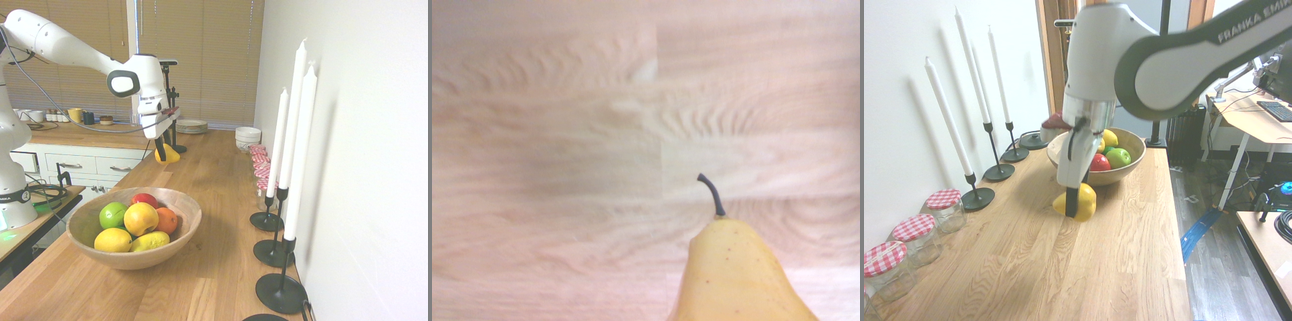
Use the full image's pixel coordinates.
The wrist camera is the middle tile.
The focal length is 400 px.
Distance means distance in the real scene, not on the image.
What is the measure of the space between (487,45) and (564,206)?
14.9 cm

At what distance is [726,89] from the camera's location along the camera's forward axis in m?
0.32

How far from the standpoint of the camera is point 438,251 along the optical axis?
0.36 meters

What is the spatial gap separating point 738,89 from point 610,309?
21.0 centimetres

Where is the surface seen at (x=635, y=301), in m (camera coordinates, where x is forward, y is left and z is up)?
(0.343, 0.009, -0.122)

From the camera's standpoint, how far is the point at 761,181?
31.2 centimetres

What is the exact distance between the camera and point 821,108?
31.4 centimetres

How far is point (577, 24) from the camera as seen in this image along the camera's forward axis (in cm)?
33.5

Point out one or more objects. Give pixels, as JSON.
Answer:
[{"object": "short dark curved stem", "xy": [714, 193]}]

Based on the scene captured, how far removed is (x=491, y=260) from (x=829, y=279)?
0.921 ft

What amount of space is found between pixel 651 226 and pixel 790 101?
148 millimetres

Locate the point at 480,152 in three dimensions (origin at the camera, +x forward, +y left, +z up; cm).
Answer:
(35.3, 14.4, 0.3)

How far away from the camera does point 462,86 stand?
0.35 metres

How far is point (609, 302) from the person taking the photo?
34.2 centimetres

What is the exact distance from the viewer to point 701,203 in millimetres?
328
